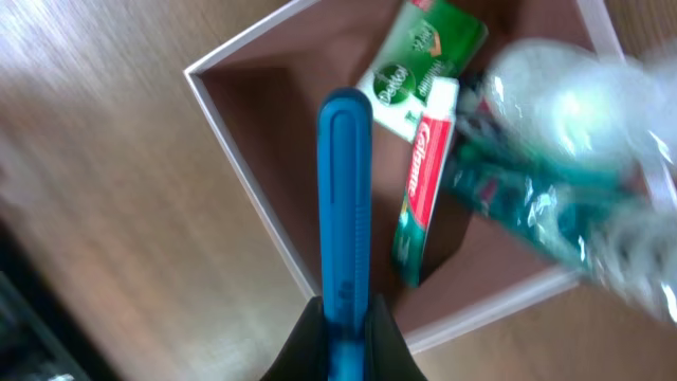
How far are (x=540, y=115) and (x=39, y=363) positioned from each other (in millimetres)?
436

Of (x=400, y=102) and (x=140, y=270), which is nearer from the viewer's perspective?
(x=400, y=102)

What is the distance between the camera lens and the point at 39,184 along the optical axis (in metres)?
0.29

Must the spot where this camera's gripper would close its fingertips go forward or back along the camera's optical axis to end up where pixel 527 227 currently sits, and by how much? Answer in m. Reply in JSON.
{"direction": "forward", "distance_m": 0.051}

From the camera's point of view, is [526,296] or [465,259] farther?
[465,259]

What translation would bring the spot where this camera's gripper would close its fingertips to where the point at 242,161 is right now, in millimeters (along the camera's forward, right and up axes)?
(91, -50, 50)

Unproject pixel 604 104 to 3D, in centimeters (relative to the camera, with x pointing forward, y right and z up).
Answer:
(12.0, 9.5, 3.0)

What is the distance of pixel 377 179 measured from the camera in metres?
0.27

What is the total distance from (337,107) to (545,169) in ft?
0.42

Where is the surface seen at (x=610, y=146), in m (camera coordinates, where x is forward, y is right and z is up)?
(0.122, 0.099, 0.015)

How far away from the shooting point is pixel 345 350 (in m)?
0.08

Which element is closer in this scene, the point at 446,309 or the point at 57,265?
the point at 446,309

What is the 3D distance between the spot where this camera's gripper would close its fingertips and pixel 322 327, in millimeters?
17

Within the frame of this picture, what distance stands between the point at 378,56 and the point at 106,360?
14.08 inches

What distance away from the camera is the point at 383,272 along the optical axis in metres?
0.28

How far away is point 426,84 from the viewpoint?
0.747ft

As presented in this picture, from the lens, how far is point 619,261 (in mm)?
112

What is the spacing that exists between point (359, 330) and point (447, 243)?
209 millimetres

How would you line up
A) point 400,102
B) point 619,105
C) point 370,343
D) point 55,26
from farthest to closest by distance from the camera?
point 55,26, point 400,102, point 619,105, point 370,343

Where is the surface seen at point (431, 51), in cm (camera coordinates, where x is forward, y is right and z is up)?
(22.5, 6.3, 9.1)

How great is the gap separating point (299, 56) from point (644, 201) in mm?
215

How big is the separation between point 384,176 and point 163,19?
0.682 feet

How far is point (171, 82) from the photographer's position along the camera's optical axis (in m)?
0.27

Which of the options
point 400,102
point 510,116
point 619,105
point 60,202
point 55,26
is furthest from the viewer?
point 60,202

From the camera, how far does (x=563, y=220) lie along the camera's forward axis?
131 mm

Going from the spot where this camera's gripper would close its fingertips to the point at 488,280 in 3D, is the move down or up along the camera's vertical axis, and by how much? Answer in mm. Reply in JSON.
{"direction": "down", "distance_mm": 22}

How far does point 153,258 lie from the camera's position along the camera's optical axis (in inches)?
11.63
